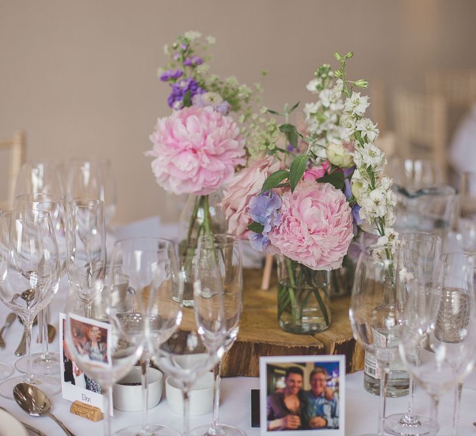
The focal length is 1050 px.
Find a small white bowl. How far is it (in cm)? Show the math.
Position in the image: (135, 391)
Edges: (112, 403), (162, 377)
Size in pixels = √((162 − 112)² + (403 − 377)²) = 56 px
Real size ≈ 6.3 cm
Depth = focal length × real size / size in pixels = 1050 × 6.3 / 56 = 118.1 cm
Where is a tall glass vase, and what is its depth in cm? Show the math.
Position in the image: (196, 227)
Edges: (183, 304), (209, 193)
Size in pixels = √((209 − 183)² + (304 − 193)²) = 114 px
Real size ≈ 15.6 cm
Depth = focal length × real size / size in pixels = 1050 × 15.6 / 114 = 143.7 cm
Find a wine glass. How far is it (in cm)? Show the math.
Position in the image: (59, 228)
Edges: (42, 373), (49, 194)
Size in pixels = √((49 − 42)² + (373 − 194)²) = 179 px
Real size ≈ 23.9 cm
Depth = focal length × real size / size in pixels = 1050 × 23.9 / 179 = 140.2 cm
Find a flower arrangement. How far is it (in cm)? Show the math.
Position in the image: (314, 182)
Edges: (279, 315), (351, 52)
Size in pixels = √((351 − 279)² + (315 − 52)²) = 273 px
Real size ≈ 31.9 cm
Depth = focal length × real size / size in pixels = 1050 × 31.9 / 273 = 122.7 cm
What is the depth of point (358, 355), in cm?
128.9
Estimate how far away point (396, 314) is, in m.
1.13
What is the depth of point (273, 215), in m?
1.22
